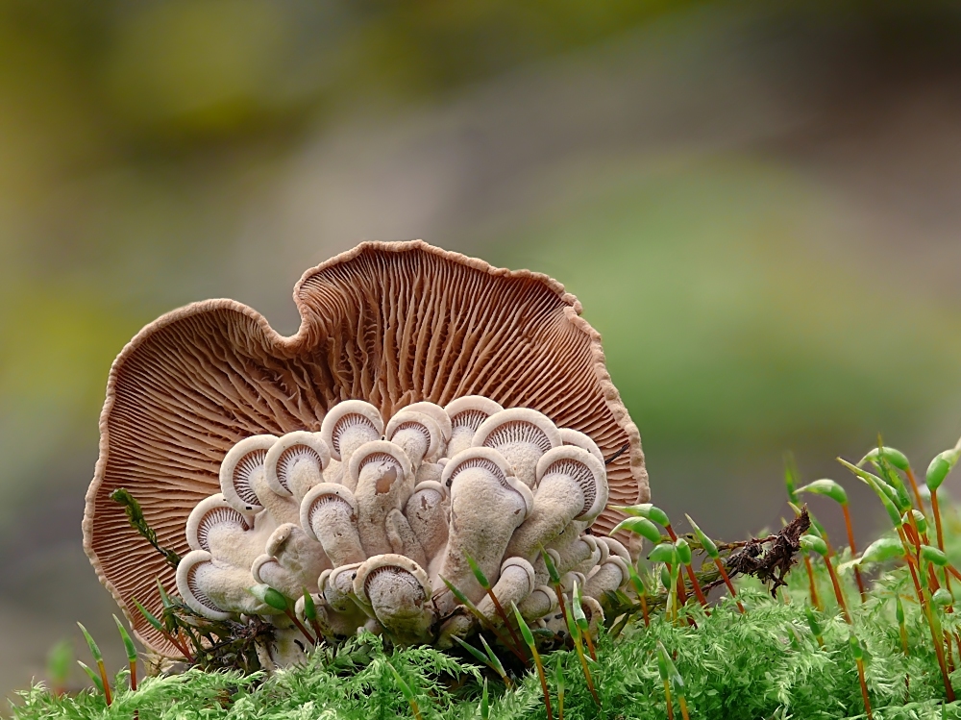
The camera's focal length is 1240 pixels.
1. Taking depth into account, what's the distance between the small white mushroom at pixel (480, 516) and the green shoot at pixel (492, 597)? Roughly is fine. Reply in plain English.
Looks like 4 mm.
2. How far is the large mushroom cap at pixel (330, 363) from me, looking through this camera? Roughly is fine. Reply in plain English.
It's 74 mm away.
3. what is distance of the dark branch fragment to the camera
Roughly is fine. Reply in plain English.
Approximately 63 mm.
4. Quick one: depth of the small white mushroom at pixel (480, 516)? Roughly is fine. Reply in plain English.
60 mm.
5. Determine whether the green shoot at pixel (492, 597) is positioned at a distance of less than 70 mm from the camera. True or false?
True
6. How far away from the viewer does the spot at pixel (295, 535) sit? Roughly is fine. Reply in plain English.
About 62 mm.
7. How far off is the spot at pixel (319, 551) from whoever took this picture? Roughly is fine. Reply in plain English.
63 mm or so.
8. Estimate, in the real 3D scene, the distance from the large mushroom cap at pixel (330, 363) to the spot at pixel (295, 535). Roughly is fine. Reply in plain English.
The distance is about 15 mm.
